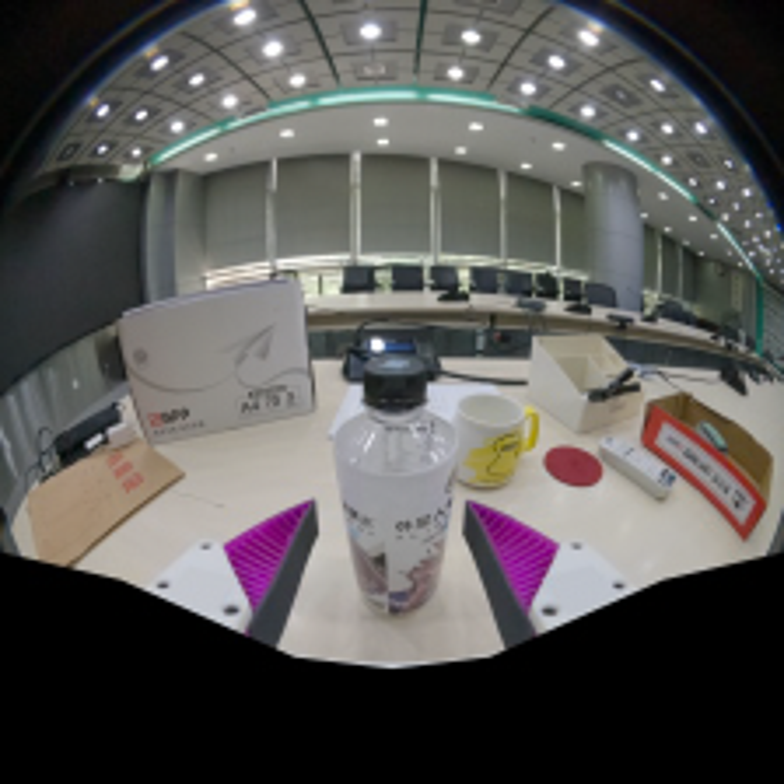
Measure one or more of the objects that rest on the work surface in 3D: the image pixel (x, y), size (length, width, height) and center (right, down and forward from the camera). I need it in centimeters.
- clear plastic bottle: [397, 456]; [5.8, 3.6, 18.9]; [0.3, 8.2, 16.5] cm

